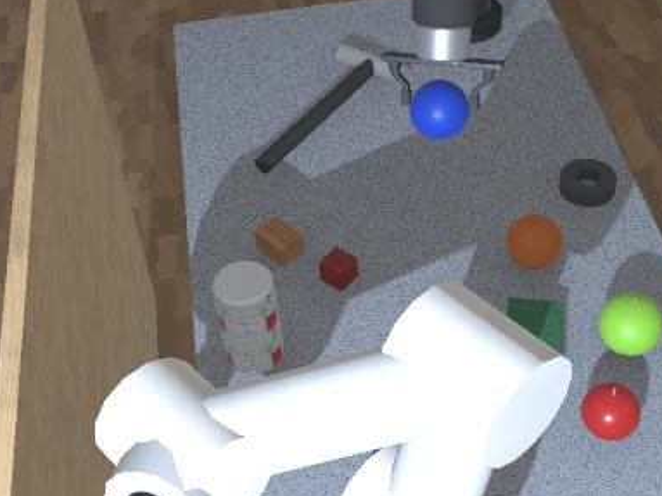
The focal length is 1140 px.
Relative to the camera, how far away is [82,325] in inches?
54.85

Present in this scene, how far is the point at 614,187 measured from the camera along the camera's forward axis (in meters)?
1.439

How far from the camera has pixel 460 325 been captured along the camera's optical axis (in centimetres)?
89.8

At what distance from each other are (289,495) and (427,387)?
1.095 ft

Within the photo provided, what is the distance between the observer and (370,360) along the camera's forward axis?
0.921 metres

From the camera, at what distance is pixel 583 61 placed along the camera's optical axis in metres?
2.683

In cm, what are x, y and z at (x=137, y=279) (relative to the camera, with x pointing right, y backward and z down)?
(-33.7, -199.5, 5.4)

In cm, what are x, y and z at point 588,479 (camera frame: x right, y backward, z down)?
(26.3, -116.1, 23.6)

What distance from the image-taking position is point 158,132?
2.601m

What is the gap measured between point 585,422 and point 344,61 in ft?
2.341

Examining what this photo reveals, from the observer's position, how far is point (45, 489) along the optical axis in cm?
107.7

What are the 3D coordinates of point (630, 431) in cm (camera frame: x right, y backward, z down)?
(30.6, -116.4, 18.8)

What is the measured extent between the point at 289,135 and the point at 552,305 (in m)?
0.447

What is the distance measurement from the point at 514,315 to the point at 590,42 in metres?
1.605

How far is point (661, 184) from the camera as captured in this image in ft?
7.775

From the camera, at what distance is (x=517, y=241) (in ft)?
4.377
